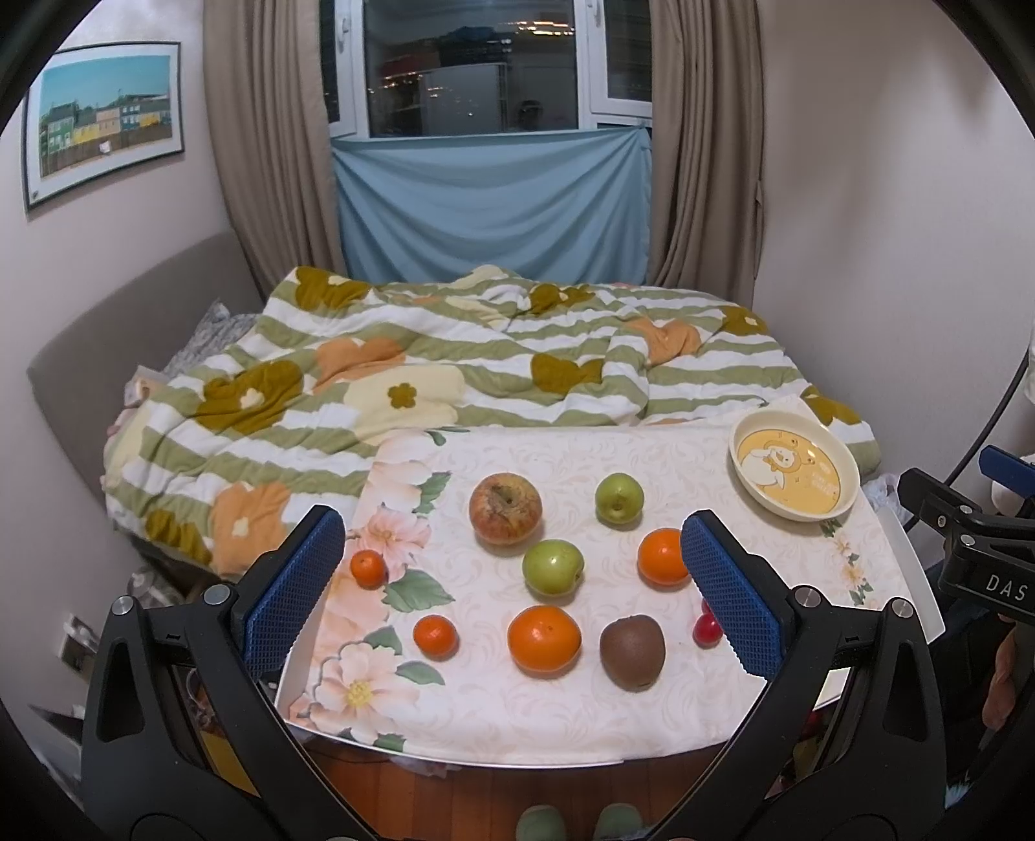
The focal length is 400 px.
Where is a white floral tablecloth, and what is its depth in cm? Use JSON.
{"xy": [518, 706], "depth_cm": 25.1}
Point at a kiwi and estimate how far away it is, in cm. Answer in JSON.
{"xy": [632, 651], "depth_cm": 25.3}
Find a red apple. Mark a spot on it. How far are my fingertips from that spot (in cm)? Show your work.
Where the fingertips would meet: pixel (514, 500), depth: about 13.1 cm
Red apple: pixel (505, 506), depth: about 36.2 cm
Forward = object depth - fingertip depth = 36.2 - 13.1 = 23.1 cm
Right of the fingertips: about -0.9 cm
Down from the fingertips: about 6.8 cm
Straight-line distance = sqrt(forward^2 + right^2 + down^2) = sqrt(23.1^2 + (-0.9)^2 + 6.8^2) = 24.1 cm
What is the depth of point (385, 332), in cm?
99.8
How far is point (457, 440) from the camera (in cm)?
51.9
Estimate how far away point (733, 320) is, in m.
1.146
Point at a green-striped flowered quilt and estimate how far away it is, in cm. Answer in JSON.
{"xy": [453, 376], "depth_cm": 90.8}
